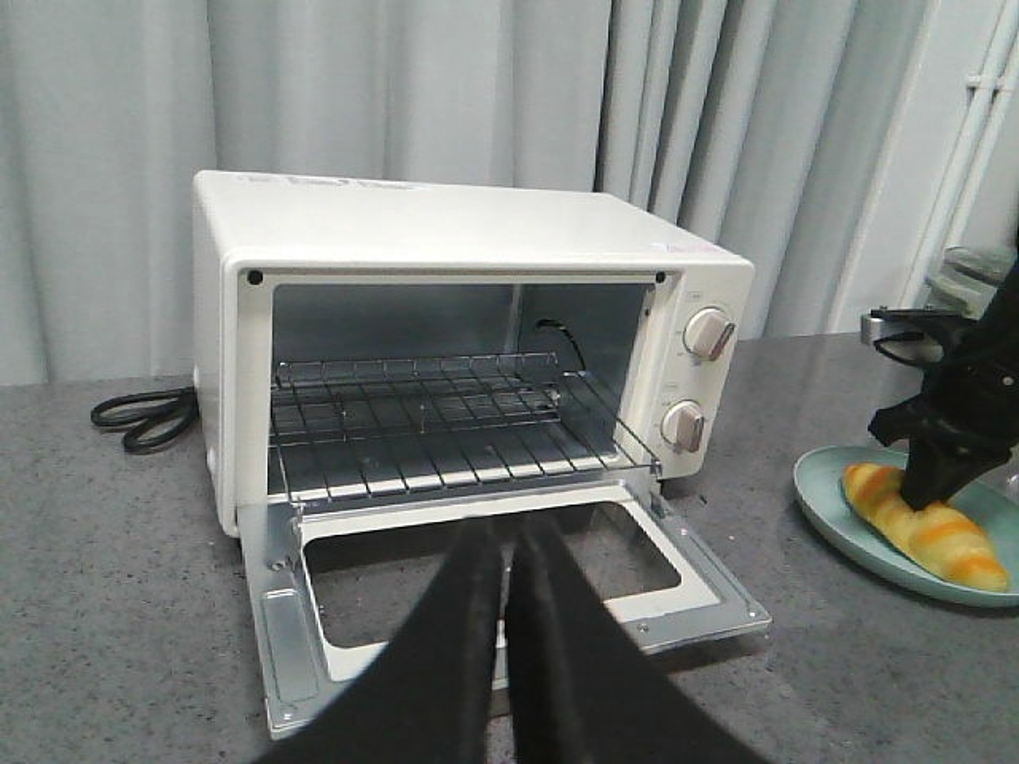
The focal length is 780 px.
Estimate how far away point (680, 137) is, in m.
0.85
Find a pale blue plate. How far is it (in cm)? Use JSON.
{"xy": [830, 513], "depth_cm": 64.2}
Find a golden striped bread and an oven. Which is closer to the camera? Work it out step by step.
Golden striped bread: at (935, 537), depth ≈ 58.8 cm
Oven: at (425, 358), depth ≈ 70.1 cm
Depths: 58.8 < 70.1
Closer: golden striped bread
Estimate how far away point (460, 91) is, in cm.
72.5
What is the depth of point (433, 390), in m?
0.67
